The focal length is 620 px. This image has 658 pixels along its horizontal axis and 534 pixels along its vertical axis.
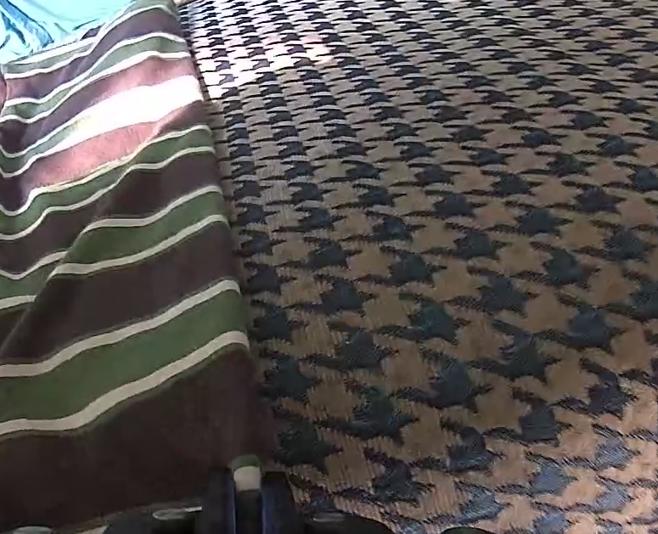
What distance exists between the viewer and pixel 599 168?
221 mm

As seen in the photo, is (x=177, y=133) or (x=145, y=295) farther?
(x=177, y=133)

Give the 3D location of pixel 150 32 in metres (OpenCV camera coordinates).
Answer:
(-0.126, -0.176, 0.433)

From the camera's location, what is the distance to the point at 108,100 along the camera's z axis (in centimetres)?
37.9

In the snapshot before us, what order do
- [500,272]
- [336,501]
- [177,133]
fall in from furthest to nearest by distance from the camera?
[177,133] > [500,272] > [336,501]

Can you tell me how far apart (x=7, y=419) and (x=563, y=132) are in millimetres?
238

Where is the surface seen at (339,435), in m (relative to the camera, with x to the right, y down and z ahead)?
(0.004, 0.049, 0.181)

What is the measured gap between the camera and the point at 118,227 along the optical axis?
265 mm

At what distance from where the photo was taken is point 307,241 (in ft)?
0.759

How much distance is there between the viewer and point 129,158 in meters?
0.326

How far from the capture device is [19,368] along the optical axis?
20.9 cm

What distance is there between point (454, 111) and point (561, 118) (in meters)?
0.049

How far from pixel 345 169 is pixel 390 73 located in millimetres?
95

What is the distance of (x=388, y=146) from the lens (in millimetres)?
269

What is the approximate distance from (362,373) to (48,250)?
17.1cm

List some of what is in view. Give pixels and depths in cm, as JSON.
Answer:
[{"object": "garment", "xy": [84, 275], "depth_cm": 24.4}, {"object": "houndstooth cover", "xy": [532, 171], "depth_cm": 22.8}]

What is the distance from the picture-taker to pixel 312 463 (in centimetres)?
17.9

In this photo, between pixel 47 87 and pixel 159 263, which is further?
pixel 47 87
